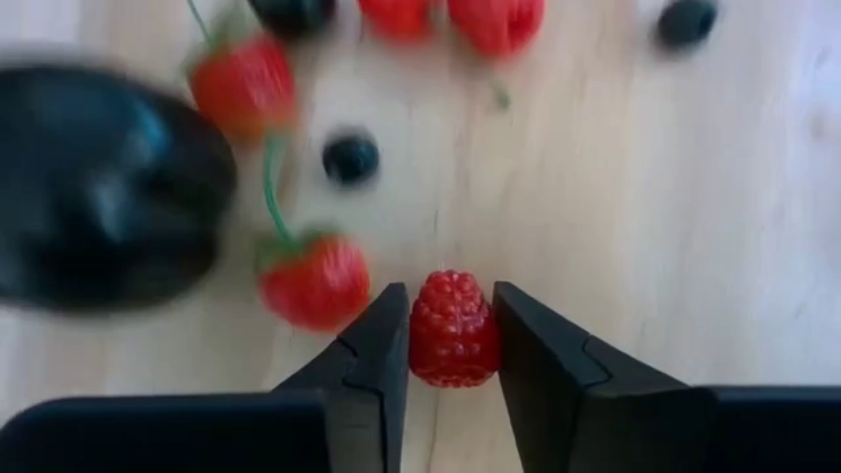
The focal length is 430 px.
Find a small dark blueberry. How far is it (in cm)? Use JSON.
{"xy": [350, 157], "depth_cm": 11.3}
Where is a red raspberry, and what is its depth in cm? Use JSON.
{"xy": [452, 327], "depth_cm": 9.6}
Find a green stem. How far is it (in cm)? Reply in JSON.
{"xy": [272, 192], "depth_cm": 11.9}
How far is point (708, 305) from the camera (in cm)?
11.5
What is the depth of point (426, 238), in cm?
11.7
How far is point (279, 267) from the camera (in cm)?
10.7
